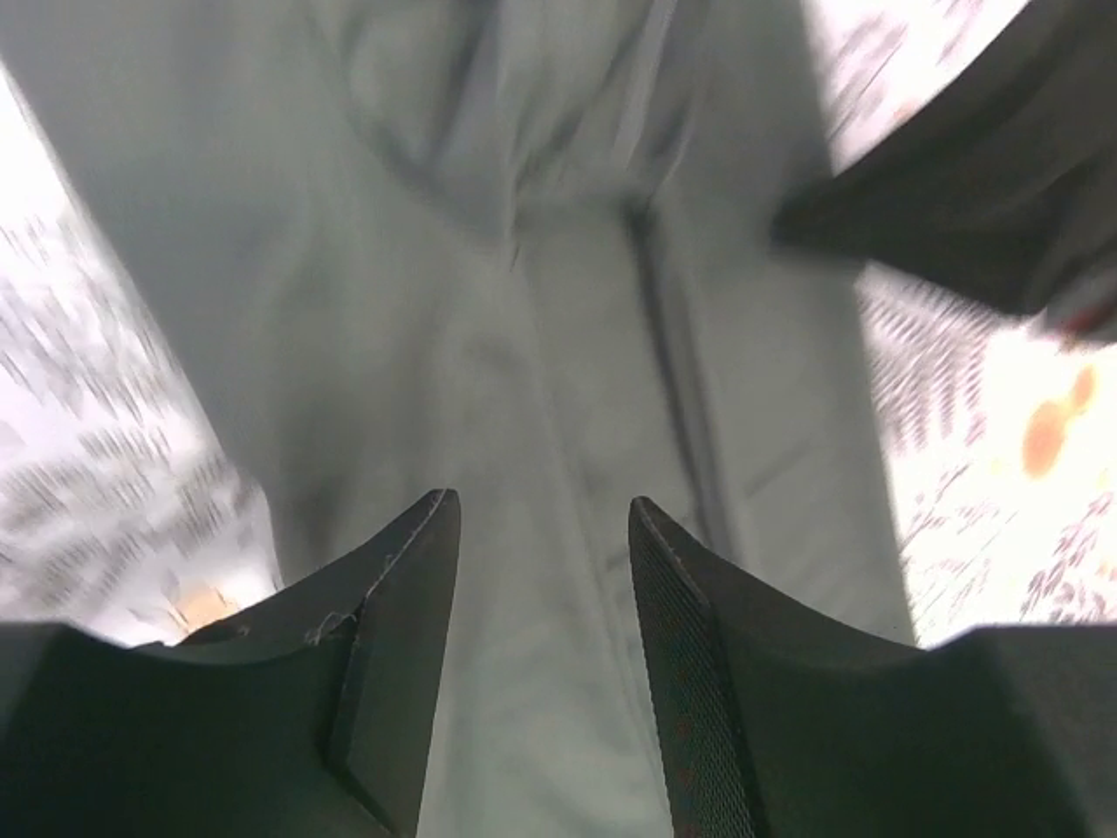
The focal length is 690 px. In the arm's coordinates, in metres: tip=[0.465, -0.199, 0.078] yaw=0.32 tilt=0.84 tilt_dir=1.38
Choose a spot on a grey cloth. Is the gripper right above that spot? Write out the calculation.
Grey cloth: pixel (367, 205)
Going straight down, the gripper lands at: (444, 457)
Gap right in the picture ≈ -0.021 m
Gap up in the picture ≈ 0.069 m
Picture right, in the arm's axes = (cos(yaw), sin(yaw)) = (cos(0.32), sin(0.32)) = (0.949, 0.315)
Picture up, in the arm's axes = (-sin(yaw), cos(yaw)) = (-0.315, 0.949)
Move = gap right × picture right + gap up × picture up = -0.021 × (0.949, 0.315) + 0.069 × (-0.315, 0.949) = (-0.042, 0.059) m
New position = tip + move = (0.465, -0.199) + (-0.042, 0.059) = (0.423, -0.140) m
Distance to move = √((-0.042)² + 0.059²) = 0.072 m
Lined up (within 0.02 m)? 0.072 ≥ 0.02, so no
